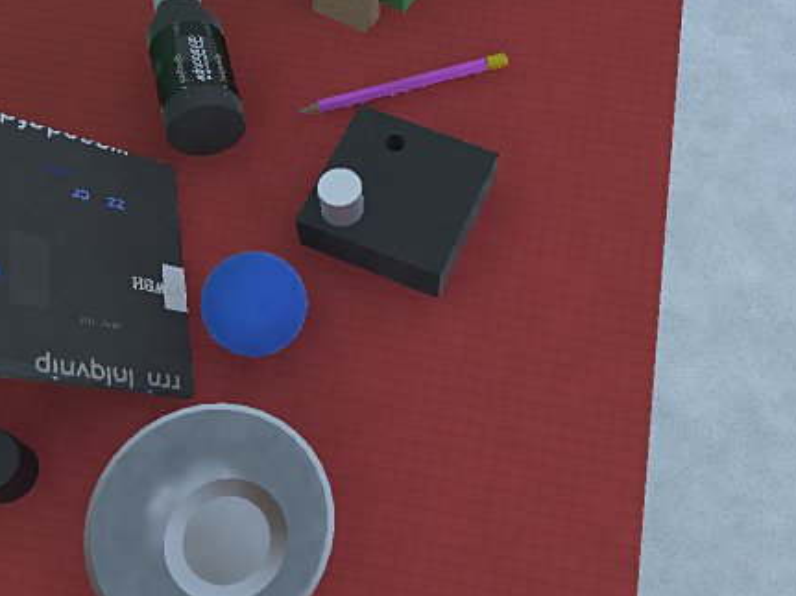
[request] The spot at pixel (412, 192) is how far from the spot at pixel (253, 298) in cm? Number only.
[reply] 11.5
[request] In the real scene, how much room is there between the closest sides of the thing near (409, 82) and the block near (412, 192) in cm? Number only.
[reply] 1.9
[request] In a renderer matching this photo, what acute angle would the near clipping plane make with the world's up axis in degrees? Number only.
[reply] 65
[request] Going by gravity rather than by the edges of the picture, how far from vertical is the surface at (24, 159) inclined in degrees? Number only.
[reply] 46
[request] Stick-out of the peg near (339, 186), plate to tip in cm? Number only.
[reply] 2.2
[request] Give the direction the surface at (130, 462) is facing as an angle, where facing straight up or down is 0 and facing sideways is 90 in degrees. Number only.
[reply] 76
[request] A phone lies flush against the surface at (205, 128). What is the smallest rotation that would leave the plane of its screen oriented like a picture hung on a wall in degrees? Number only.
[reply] 0
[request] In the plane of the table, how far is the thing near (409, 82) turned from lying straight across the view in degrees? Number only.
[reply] 17
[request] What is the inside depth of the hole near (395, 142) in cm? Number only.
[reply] 1.1
